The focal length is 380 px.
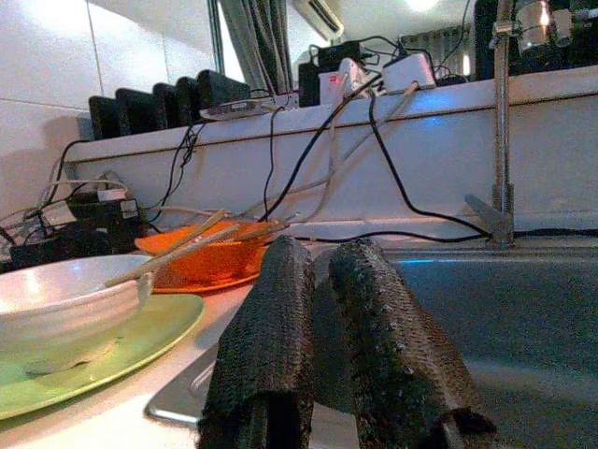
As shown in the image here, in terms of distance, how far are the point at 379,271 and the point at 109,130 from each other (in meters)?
0.907

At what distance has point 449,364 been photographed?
0.201 feet

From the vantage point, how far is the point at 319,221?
2.130ft

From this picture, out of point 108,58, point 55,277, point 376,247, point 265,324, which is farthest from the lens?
point 108,58

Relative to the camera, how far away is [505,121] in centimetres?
48.3

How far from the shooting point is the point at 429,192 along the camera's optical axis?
572mm

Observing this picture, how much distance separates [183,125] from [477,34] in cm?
56.4

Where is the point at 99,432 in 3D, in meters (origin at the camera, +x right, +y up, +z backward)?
(-0.117, -0.124, -0.220)

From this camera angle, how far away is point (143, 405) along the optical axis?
0.241 m

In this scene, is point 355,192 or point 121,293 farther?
point 355,192

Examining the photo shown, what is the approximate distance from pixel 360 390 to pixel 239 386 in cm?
2.2

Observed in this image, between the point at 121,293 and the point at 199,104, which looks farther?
the point at 199,104

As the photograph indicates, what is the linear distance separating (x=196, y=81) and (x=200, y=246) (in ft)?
1.905

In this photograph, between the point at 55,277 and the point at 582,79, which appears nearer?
the point at 55,277

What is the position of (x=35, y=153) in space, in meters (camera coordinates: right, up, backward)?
(-0.555, 0.139, -0.788)

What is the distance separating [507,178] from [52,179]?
87.1 centimetres

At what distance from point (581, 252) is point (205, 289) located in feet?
1.504

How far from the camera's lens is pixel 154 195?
0.775m

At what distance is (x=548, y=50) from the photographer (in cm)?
33.2

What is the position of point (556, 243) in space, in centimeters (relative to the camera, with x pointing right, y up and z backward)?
(34.5, -3.2, -50.5)

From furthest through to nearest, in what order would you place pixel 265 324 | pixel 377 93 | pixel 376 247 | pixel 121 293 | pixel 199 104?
pixel 199 104 > pixel 377 93 > pixel 121 293 > pixel 376 247 > pixel 265 324

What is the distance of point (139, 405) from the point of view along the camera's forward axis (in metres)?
0.242

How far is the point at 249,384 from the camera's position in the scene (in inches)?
2.27
